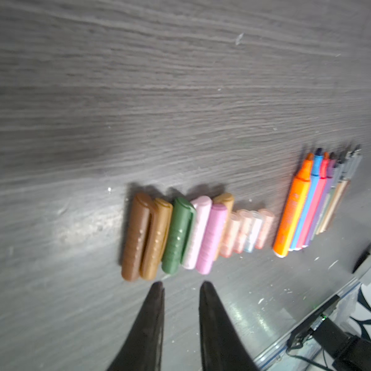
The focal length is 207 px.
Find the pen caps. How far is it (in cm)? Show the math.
Location: (196, 231)
Edges: (191, 269), (202, 195)
Size in pixels = √((202 − 191)² + (269 − 195)²) = 75 px
Real size ≈ 5.7 cm
Depth = focal length × real size ÷ size in pixels = 207 × 5.7 ÷ 75 = 15.7 cm
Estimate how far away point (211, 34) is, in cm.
11.4
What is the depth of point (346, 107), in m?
0.217
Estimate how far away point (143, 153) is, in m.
0.122
